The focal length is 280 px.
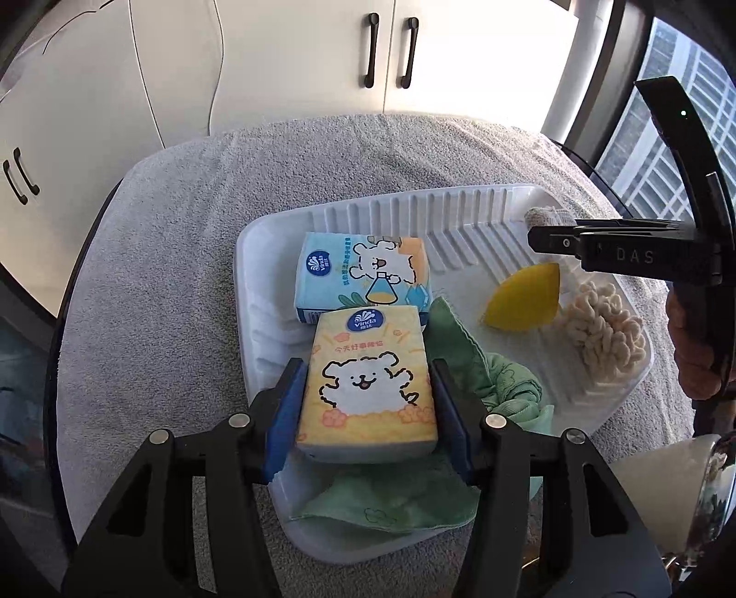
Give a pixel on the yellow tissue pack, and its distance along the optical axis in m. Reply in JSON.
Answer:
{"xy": [368, 368], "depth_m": 0.109}

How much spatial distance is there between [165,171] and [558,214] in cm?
40.5

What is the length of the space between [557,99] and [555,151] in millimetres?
224

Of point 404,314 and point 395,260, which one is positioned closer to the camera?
point 404,314

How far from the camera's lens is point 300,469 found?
10.4cm

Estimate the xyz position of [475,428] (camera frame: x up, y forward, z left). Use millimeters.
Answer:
(-39, 73, -33)

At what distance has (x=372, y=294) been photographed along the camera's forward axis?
0.147m

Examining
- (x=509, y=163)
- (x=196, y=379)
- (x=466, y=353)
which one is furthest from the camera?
(x=509, y=163)

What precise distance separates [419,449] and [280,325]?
10.2 centimetres

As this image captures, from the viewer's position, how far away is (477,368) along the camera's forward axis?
0.361 feet

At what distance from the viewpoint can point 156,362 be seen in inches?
5.61

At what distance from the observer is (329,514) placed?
0.080 metres

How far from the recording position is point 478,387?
0.360 ft

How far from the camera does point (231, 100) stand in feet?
1.051

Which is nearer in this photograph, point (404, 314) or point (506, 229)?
point (404, 314)

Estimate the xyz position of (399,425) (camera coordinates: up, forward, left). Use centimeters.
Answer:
(-4.5, 9.1, -1.2)

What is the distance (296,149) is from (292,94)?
169 mm

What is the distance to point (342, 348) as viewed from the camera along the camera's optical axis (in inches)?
4.65

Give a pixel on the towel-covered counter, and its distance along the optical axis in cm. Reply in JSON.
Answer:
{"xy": [184, 230], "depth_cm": 20.2}
